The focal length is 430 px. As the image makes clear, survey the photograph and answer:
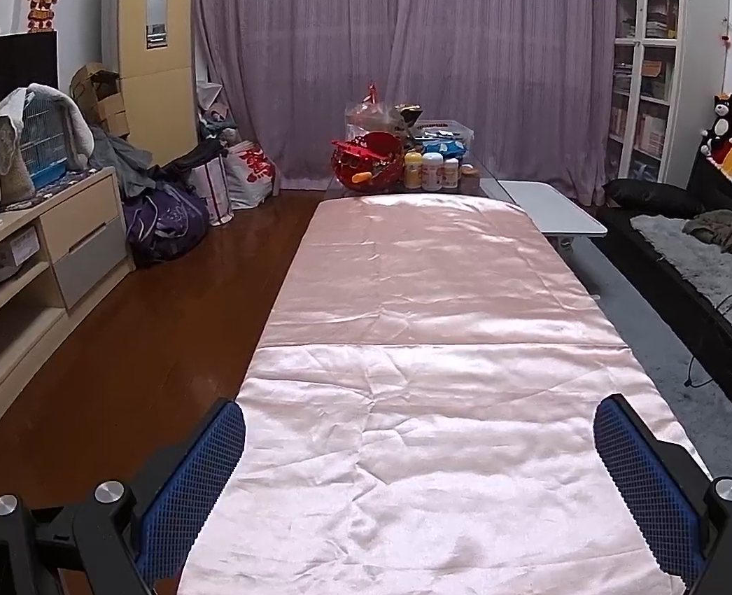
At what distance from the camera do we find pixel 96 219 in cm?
145.2

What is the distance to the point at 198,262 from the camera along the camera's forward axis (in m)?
1.809

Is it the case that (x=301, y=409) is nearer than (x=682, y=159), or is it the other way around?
(x=301, y=409)

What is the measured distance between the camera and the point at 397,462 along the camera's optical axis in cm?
41.8

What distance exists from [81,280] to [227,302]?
607 millimetres

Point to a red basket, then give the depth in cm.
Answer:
(369, 165), 116.8 cm

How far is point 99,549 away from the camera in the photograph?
5.4cm

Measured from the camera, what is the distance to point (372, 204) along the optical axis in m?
1.086

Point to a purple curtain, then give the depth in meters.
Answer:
(408, 4), 1.964 meters

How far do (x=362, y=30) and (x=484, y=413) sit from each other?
2306 mm

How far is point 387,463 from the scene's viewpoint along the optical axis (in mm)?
418

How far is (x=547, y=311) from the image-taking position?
2.087ft

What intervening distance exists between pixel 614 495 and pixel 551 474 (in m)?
0.072

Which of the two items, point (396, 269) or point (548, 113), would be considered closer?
point (396, 269)

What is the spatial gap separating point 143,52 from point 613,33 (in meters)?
2.626

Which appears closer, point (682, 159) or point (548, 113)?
point (682, 159)

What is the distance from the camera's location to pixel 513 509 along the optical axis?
355 mm

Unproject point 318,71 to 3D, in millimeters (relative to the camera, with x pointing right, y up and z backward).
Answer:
(-309, 1291, -2236)

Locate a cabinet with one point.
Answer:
(2, 277)

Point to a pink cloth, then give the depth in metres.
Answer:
[422, 389], 0.513 metres

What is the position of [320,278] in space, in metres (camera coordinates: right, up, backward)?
(-0.081, 0.033, -0.765)
